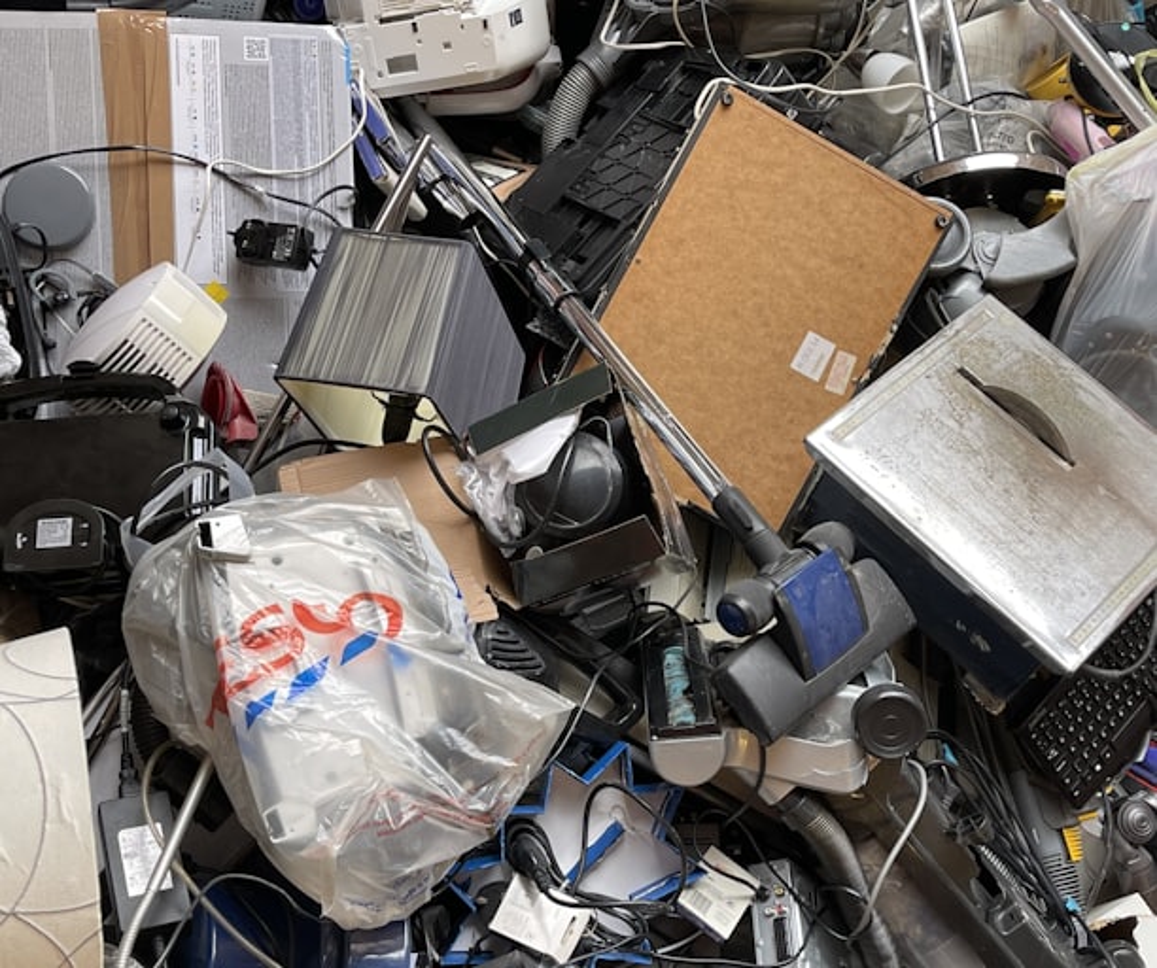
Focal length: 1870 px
Q: From this photo, how wide is the white plastic bag located at (x=335, y=692) in meters?
A: Around 0.34 m
Q: Can the hand, opened 0.1 m, get around the black power adapter located at (x=138, y=859)? Return a boolean.
A: True
Q: Estimate the real-world distance between the grey vacuum hose located at (x=577, y=93) and the black computer keyboard located at (x=1095, y=715). In meters, please.
A: Around 1.23 m
Q: Compute the depth of the metal pipe located at (x=615, y=363) in camera coordinates. In meters, please.
A: Around 2.52 m
Q: Work out how long the white plastic bag located at (x=335, y=692) is. In meters, please.
A: Around 0.49 m
Q: how big is the black power adapter located at (x=138, y=859) lengthwise
In meters, please.
A: Around 0.16 m
